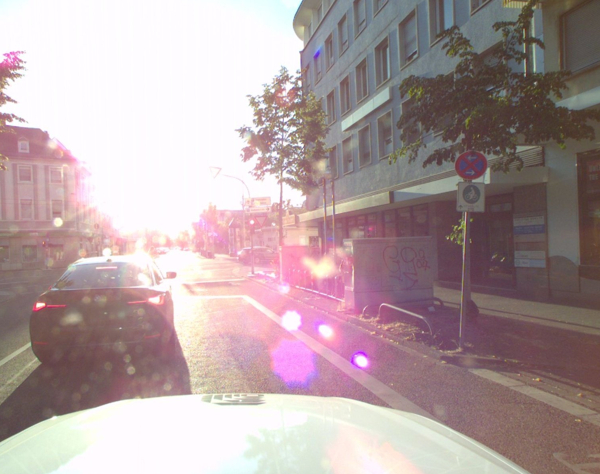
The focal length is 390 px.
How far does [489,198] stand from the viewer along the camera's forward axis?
14.9 metres

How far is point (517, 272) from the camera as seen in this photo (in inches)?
451

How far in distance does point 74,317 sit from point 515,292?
1078 centimetres

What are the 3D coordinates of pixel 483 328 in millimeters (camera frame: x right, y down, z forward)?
(2893, 1490, 7009)

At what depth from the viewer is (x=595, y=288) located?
9719mm

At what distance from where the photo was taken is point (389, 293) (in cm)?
949

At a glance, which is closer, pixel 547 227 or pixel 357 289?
pixel 357 289

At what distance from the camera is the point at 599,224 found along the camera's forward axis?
9.65 m

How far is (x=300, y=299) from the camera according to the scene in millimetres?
11341

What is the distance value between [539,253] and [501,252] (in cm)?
371

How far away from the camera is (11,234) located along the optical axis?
33098 millimetres

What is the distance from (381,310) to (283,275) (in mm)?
6692

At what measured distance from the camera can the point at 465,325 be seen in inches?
275

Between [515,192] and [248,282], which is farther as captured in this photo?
[248,282]

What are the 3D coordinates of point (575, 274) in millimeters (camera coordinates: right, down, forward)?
(6024, 852, 10114)

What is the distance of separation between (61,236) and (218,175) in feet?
83.2

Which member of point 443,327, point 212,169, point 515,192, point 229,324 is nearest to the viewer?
point 443,327

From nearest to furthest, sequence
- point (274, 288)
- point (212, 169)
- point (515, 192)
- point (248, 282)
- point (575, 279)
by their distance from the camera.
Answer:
point (575, 279)
point (515, 192)
point (274, 288)
point (248, 282)
point (212, 169)

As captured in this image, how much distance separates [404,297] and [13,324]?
8962 mm

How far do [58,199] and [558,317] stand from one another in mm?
41581

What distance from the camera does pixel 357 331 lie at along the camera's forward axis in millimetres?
7258

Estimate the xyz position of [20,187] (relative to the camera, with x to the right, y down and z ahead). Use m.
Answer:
(-27.90, -4.91, 34.18)
